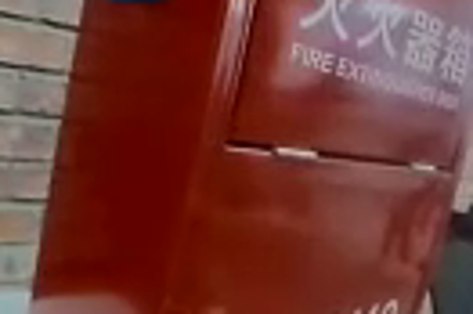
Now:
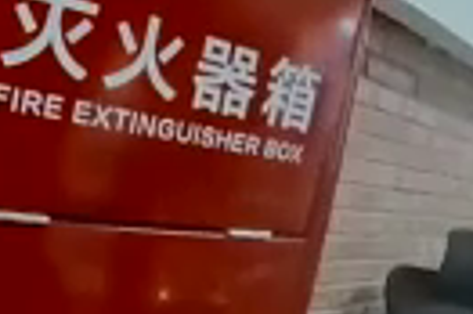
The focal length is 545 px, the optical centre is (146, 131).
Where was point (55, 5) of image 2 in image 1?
out of view
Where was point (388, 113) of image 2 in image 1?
hidden
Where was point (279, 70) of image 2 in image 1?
[452, 35]
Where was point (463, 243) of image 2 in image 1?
out of view
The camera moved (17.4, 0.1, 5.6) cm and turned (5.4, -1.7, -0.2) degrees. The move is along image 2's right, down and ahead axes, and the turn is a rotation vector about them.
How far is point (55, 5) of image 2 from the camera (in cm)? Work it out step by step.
Same point in image 1: out of view, so can't triangulate
Depth by eye ≈ 27.5 cm
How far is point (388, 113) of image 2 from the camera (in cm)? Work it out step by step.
Same point in image 1: hidden, so can't triangulate
Depth by eye ≈ 126.2 cm
